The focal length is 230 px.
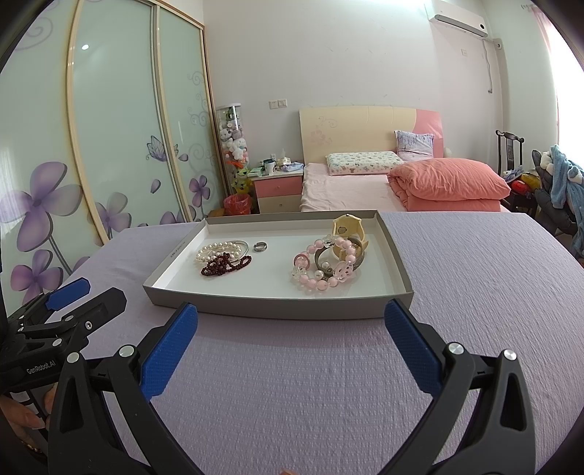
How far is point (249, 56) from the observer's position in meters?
1.693

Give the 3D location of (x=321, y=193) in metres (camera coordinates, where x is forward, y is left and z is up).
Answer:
(1.447, -0.197, 0.286)

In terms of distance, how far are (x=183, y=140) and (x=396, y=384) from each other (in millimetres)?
1937

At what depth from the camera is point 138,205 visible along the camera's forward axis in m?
1.130

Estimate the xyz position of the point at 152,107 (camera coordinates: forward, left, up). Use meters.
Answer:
(1.153, 0.962, 0.897)

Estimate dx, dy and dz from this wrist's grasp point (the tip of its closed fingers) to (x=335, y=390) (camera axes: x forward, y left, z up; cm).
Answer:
(2.5, -3.6, -9.1)

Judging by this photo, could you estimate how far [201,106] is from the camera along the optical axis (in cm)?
179.1

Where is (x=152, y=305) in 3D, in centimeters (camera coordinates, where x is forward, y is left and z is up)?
(26.5, 19.6, -9.6)

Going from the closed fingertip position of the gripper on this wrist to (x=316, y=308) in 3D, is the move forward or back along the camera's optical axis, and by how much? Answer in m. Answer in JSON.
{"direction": "forward", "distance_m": 0.082}

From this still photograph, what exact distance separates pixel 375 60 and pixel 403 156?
3.414ft

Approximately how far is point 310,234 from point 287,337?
202 millimetres

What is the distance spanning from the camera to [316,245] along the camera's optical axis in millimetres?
306

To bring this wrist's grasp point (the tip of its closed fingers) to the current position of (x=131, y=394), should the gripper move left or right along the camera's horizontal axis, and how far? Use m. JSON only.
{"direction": "left", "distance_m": 0.046}

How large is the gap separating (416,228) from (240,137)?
2.003 m

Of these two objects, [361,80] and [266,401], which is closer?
[266,401]

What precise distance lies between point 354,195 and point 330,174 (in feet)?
1.597

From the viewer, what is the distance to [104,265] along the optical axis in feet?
1.231

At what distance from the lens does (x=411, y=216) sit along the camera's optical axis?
0.404 meters

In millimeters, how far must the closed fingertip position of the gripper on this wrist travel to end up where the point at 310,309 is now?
94

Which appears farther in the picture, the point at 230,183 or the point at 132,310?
the point at 230,183

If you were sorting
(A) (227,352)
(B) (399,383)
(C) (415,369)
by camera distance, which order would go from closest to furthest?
(C) (415,369) → (B) (399,383) → (A) (227,352)

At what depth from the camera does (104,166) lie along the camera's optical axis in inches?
33.13

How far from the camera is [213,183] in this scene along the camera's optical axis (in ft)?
6.881

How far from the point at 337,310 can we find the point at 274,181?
1.868 metres

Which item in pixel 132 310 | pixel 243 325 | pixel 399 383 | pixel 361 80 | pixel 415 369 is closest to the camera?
pixel 415 369

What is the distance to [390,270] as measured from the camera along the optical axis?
27.2 cm

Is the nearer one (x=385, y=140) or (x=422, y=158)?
(x=422, y=158)
